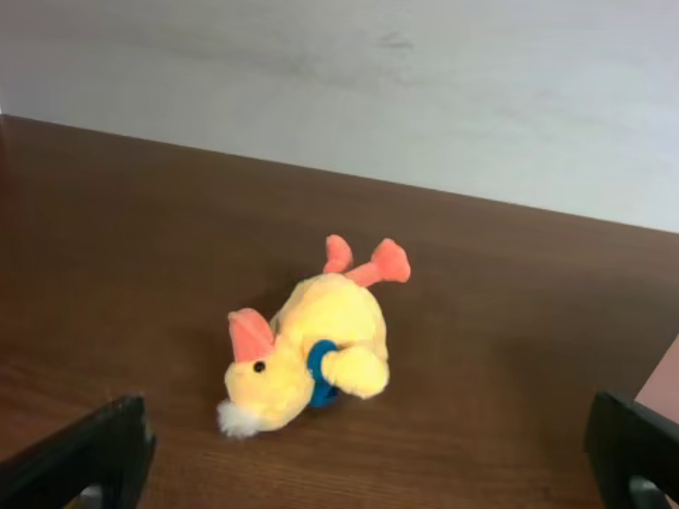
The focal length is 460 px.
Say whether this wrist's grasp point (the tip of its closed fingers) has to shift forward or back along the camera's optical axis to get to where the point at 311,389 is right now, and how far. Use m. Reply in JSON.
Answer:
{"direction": "forward", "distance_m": 0.172}

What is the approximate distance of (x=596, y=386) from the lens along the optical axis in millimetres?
329

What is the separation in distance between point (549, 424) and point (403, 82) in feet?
1.353

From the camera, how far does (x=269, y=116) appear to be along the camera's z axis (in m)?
0.595

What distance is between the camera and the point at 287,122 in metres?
0.594

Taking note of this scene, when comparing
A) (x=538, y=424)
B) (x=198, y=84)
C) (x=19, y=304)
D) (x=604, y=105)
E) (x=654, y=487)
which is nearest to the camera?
(x=654, y=487)

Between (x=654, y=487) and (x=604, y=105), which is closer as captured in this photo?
(x=654, y=487)

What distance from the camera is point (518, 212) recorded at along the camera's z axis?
1.905 feet

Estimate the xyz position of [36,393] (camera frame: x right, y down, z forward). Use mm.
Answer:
(-177, 82, 280)

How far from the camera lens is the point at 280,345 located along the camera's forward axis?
27.1cm

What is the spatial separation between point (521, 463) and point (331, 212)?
0.327 meters

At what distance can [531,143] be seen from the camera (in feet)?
1.830

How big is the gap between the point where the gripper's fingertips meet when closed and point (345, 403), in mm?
209

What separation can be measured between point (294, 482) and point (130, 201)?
0.355 metres

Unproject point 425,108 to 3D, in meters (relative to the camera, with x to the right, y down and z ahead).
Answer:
(0.105, -0.180, 0.557)

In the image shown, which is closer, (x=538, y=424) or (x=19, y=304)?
(x=538, y=424)

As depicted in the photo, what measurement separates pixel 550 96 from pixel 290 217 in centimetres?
33.8

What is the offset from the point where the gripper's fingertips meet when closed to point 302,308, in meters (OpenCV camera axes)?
(-0.029, -0.001, 0.190)

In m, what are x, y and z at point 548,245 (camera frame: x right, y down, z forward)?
(0.241, -0.011, 0.513)

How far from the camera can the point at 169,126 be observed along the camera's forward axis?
24.51 inches

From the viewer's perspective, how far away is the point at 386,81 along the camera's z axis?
55.0cm

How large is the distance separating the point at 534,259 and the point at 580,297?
0.068 m

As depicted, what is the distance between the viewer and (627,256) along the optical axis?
20.13 inches

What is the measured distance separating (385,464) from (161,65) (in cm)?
53.9

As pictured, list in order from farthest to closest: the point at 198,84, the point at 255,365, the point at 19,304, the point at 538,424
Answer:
the point at 198,84
the point at 19,304
the point at 538,424
the point at 255,365

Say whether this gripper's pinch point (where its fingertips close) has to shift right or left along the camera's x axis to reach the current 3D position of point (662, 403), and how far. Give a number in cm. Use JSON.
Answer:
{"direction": "right", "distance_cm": 17.6}

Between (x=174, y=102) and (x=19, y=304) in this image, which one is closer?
(x=19, y=304)
